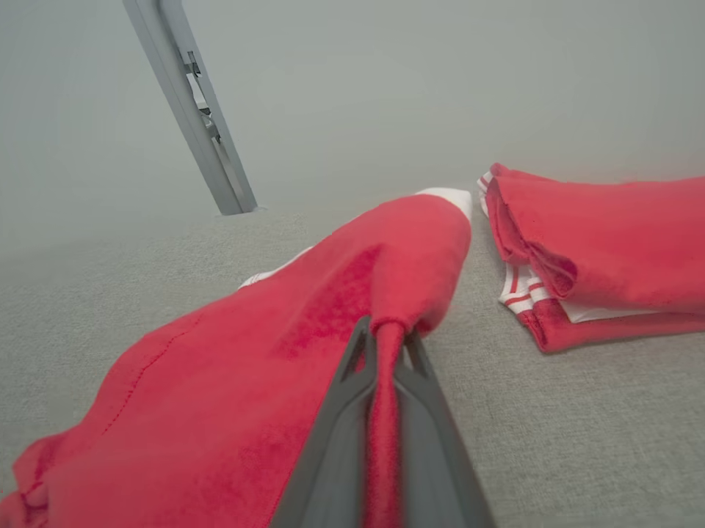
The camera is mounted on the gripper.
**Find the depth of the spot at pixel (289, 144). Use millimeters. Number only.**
641

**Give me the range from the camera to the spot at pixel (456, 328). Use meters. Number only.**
0.20

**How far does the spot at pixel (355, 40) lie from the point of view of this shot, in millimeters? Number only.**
545

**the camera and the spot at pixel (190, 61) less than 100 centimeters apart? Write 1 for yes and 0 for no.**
1

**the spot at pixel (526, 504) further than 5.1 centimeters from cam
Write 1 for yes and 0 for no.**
1

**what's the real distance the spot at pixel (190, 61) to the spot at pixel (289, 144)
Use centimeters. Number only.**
18

